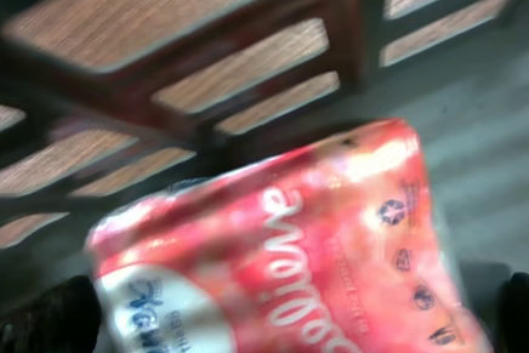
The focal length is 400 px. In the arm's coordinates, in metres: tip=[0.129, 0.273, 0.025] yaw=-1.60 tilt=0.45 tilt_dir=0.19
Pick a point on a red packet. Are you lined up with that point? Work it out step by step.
Red packet: pixel (272, 274)
Where the gripper would land: (297, 297)
Error right in the picture ~ -0.003 m
Error up in the picture ~ 0.011 m
Picture right, in the arm's axes = (cos(yaw), sin(yaw)) = (cos(-1.60), sin(-1.60)) = (-0.029, -1.000)
Picture up, in the arm's axes = (-sin(yaw), cos(yaw)) = (1.000, -0.029)
Move = error right * picture right + error up * picture up = -0.003 * (-0.029, -1.000) + 0.011 * (1.000, -0.029) = (0.011, 0.003) m
New position = tip + move = (0.129, 0.273) + (0.011, 0.003) = (0.140, 0.276) m
Length of the move = sqrt(0.011**2 + 0.003**2) = 0.011 m
Lined up (within 0.02 m)? 0.011 < 0.02, so yes
